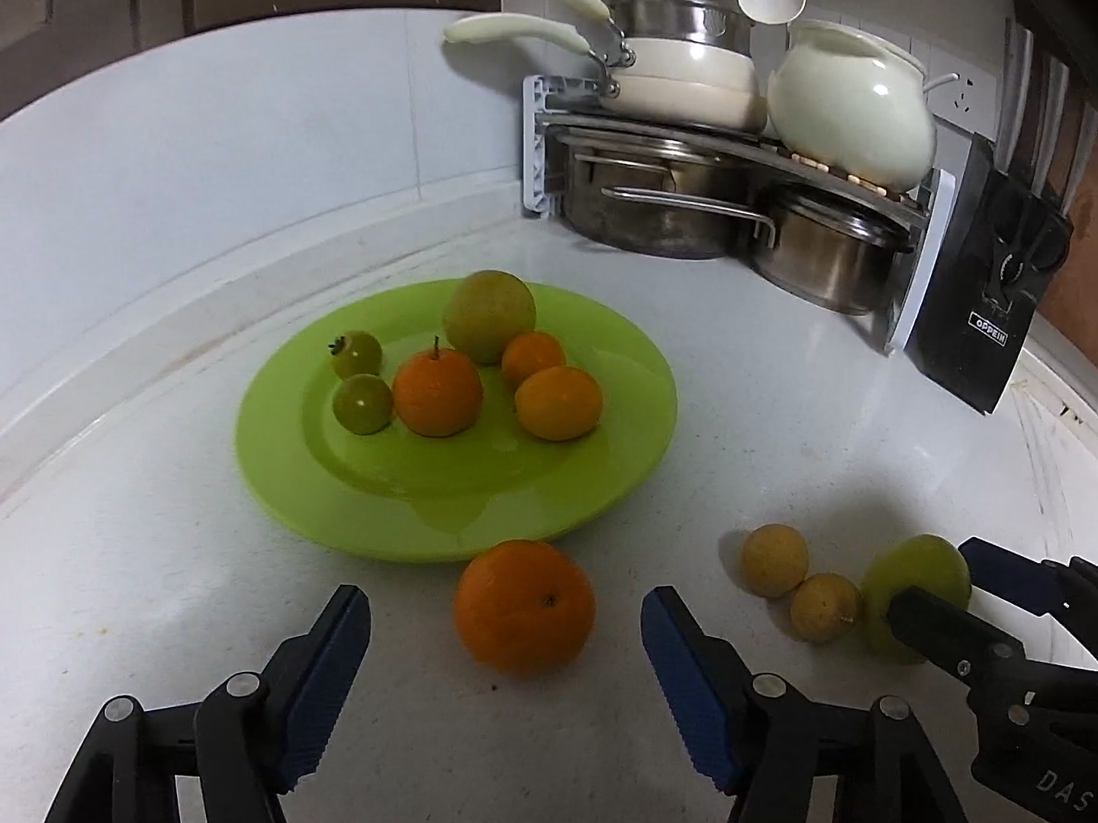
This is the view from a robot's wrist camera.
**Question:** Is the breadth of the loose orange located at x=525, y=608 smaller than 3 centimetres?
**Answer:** no

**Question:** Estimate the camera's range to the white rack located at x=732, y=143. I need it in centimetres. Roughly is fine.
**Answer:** around 27 centimetres

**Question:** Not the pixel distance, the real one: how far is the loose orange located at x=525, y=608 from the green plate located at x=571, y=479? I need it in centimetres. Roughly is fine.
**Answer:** around 7 centimetres

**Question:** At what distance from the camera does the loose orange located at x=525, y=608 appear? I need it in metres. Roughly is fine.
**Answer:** around 0.12 metres

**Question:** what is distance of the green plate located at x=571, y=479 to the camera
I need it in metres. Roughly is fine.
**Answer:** around 0.18 metres

